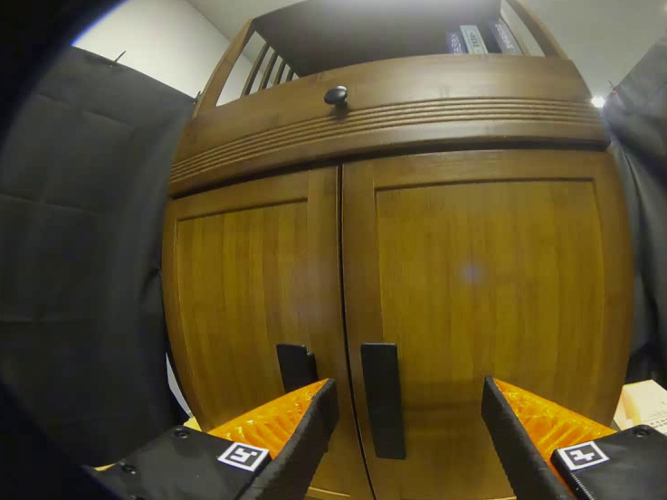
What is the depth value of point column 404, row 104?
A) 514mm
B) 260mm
B
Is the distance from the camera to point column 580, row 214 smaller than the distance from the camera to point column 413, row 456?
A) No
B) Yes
B
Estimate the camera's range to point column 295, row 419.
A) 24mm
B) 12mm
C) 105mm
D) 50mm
C
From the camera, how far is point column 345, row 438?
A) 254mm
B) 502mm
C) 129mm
A
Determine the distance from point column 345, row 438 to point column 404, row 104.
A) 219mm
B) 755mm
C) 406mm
C
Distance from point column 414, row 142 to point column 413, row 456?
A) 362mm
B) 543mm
A
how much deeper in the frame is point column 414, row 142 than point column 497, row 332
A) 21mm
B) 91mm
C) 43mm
C
